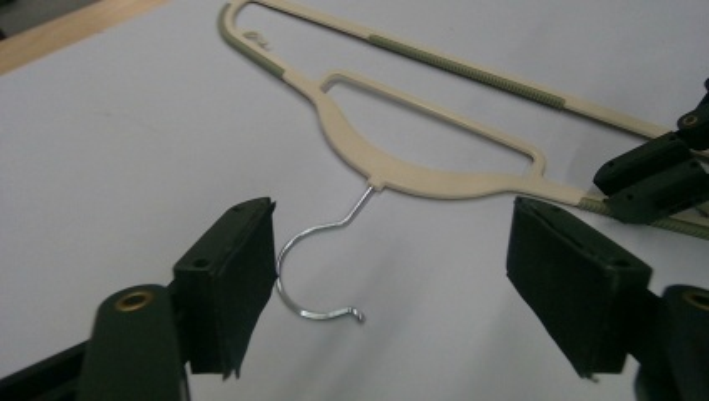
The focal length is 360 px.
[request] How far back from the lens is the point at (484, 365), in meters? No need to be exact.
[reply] 0.15 m
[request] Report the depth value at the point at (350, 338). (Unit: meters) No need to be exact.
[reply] 0.16 m
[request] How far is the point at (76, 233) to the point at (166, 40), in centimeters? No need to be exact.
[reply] 18 cm
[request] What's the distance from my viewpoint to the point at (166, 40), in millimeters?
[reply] 286 mm
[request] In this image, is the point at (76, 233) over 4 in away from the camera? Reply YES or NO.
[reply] YES
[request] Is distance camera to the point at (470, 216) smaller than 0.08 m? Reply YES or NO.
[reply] NO
